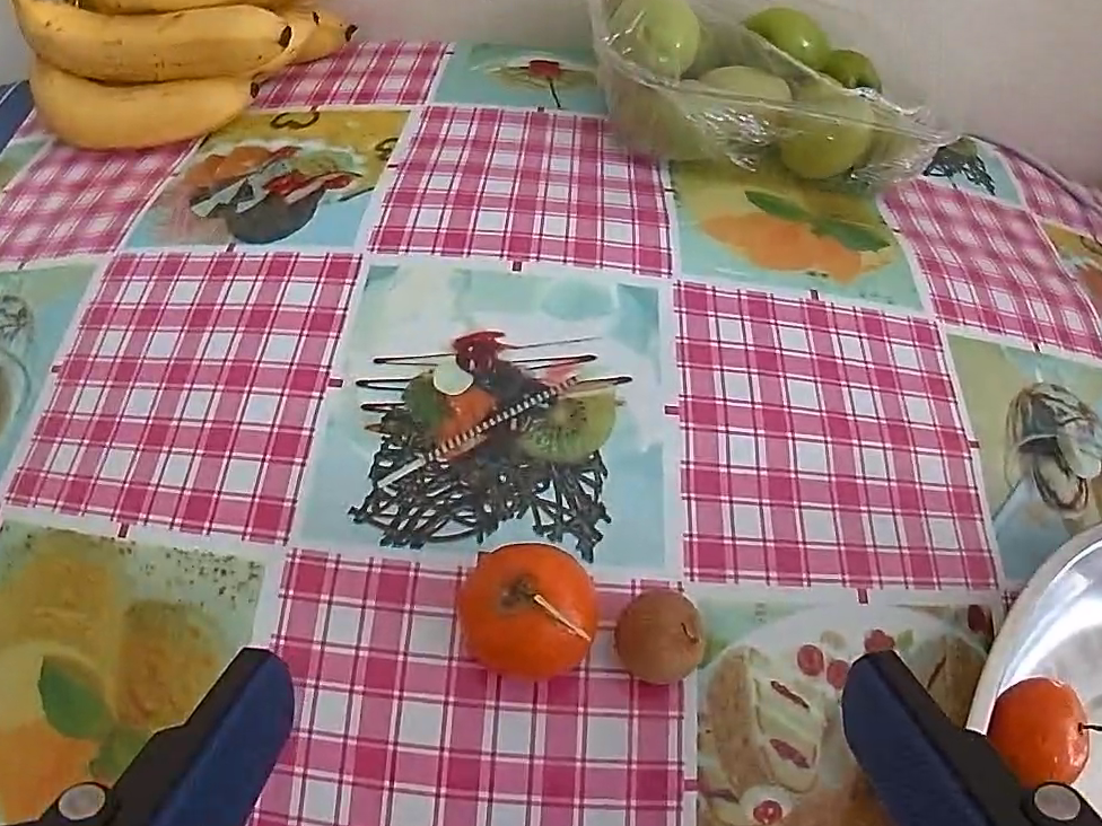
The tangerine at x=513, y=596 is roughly 4 cm across.
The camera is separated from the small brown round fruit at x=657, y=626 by 18 cm.
